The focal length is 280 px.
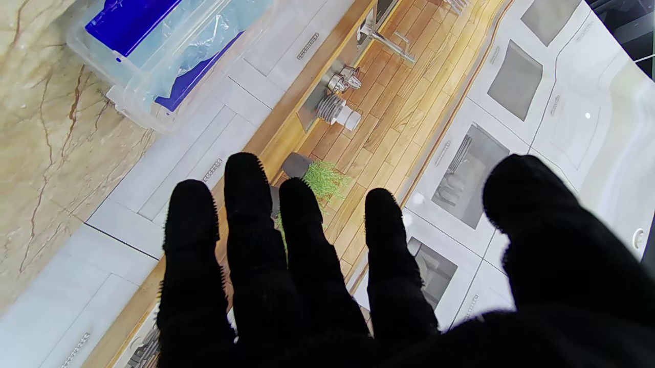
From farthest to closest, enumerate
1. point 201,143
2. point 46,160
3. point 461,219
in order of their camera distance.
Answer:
point 461,219 → point 201,143 → point 46,160

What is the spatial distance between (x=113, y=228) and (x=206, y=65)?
0.33 metres

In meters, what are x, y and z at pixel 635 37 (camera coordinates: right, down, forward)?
(3.244, -1.543, 2.851)

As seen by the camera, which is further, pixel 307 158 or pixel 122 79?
pixel 307 158

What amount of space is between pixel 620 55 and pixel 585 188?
1.582 ft

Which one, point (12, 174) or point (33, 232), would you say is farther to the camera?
point (33, 232)

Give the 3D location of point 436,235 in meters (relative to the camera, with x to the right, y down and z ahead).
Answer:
(0.233, 0.112, 0.595)

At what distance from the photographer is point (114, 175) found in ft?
1.39

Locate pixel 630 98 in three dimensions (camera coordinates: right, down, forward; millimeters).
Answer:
(915, -256, 822)

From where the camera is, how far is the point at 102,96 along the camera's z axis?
279 mm

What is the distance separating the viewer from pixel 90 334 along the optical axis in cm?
44.5

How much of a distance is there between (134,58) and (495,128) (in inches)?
28.22

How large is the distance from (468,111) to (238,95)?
1.698 ft

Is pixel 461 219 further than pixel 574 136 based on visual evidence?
No

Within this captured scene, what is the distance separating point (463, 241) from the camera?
60.8cm

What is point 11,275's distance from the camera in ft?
1.13

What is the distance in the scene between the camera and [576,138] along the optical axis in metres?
0.73

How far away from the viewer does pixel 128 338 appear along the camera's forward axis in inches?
18.16

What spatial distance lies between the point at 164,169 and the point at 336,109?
1.153 ft

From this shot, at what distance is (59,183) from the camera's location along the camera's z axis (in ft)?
1.03

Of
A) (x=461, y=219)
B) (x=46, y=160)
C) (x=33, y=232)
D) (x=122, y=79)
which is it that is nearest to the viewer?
(x=122, y=79)

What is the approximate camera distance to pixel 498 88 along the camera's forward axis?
687 mm

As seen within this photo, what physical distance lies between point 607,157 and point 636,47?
11.452ft
